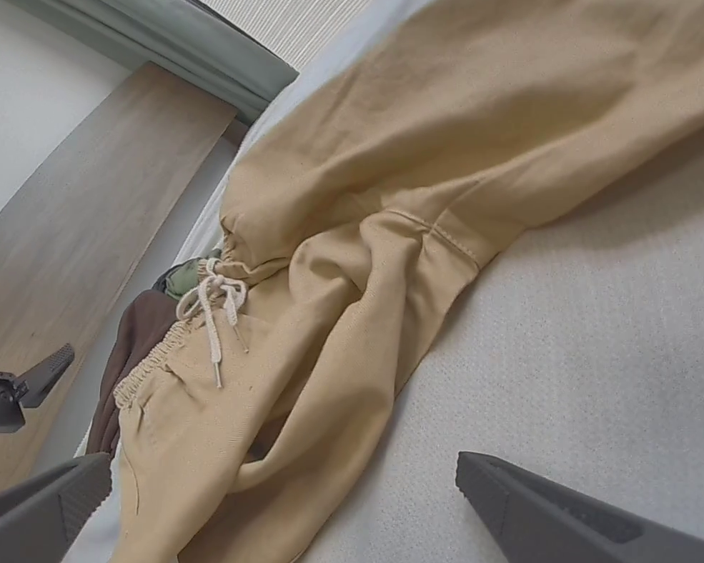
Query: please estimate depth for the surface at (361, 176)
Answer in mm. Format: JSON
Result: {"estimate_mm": 190}
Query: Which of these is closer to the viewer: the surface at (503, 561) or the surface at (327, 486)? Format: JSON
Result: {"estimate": "surface at (503, 561)"}
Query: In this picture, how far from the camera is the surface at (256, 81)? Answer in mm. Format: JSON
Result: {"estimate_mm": 1113}
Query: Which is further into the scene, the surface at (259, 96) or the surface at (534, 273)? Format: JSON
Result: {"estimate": "surface at (259, 96)"}
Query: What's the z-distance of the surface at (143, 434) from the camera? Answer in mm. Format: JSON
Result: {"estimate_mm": 256}
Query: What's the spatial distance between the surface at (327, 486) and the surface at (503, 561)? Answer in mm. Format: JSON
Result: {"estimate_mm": 66}
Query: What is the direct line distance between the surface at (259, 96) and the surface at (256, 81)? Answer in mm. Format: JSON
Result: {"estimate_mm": 58}
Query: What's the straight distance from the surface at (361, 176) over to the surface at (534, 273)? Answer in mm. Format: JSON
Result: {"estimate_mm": 104}
